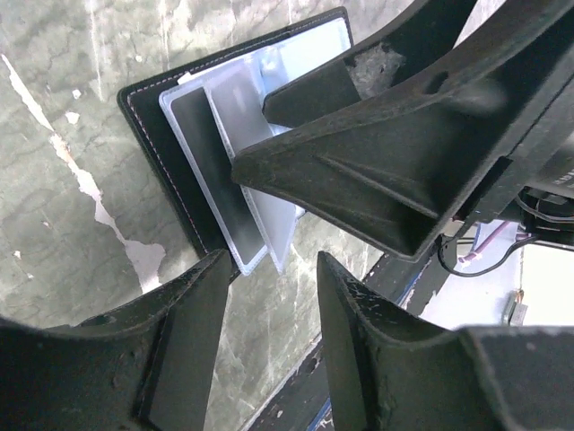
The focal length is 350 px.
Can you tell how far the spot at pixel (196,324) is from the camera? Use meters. That's 0.102 m.
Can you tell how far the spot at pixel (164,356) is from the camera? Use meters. That's 0.075 m.
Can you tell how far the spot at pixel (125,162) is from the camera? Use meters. That's 0.144 m.
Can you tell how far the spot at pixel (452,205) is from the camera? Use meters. That's 0.115 m.
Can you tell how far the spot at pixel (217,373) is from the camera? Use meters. That's 0.196 m.
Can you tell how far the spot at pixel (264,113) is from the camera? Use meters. That's 0.180 m.
